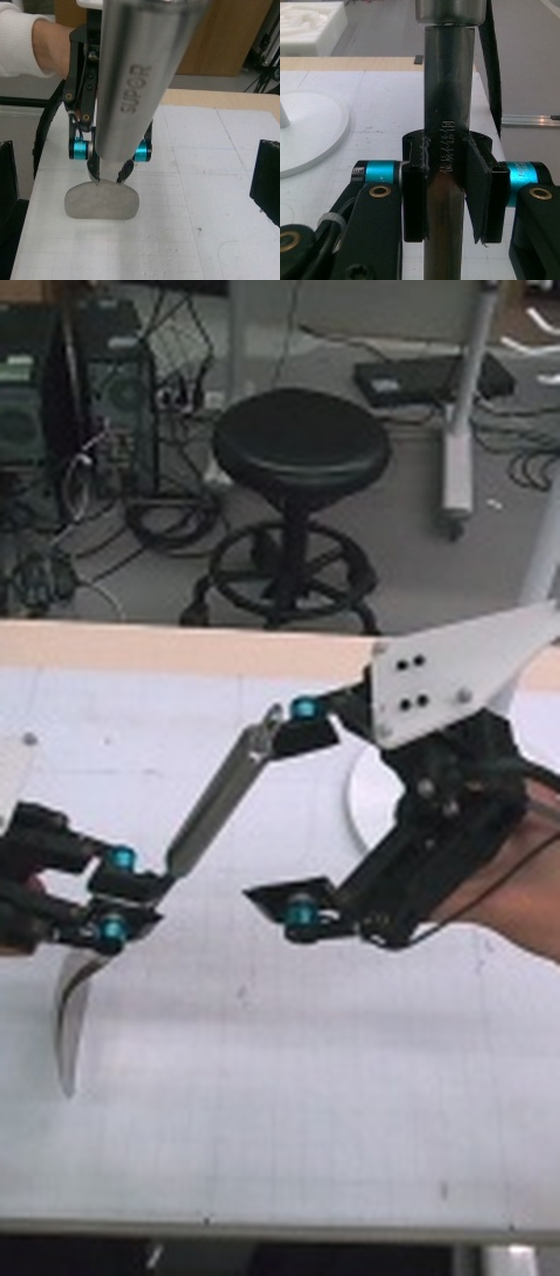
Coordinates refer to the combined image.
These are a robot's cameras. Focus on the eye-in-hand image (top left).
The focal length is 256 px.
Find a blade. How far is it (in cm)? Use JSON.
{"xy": [103, 203], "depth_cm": 29.9}
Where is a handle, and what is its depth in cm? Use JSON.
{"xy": [134, 88], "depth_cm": 9.7}
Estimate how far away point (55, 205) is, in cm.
39.3
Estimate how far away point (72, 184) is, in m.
0.423
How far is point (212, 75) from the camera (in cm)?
199.6
